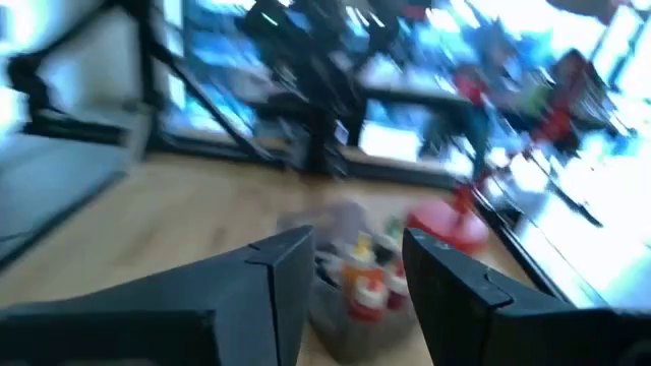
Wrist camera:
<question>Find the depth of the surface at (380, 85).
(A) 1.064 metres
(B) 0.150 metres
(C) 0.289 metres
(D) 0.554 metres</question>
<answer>A</answer>
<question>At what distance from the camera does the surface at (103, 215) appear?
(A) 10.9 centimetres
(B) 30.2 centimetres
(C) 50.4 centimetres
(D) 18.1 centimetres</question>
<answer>C</answer>
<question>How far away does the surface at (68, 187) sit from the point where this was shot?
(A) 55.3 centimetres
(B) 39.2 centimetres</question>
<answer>A</answer>
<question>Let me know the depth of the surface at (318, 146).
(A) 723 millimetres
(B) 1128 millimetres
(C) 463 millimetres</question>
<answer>A</answer>
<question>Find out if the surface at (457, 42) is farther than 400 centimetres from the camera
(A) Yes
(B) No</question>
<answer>B</answer>
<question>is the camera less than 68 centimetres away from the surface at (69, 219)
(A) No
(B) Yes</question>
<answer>B</answer>
